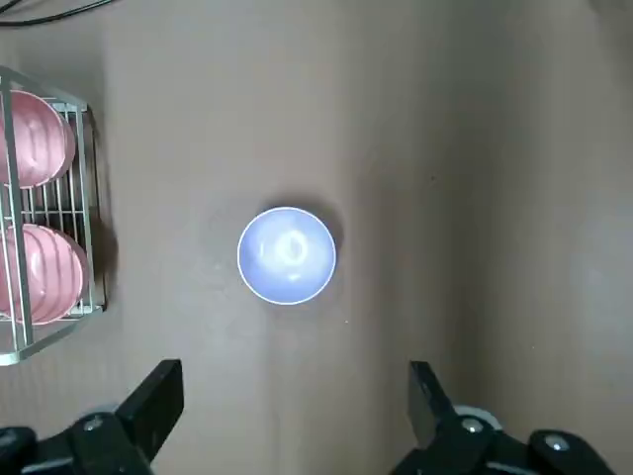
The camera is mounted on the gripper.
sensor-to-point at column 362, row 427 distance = 0.612m
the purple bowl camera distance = 0.567m
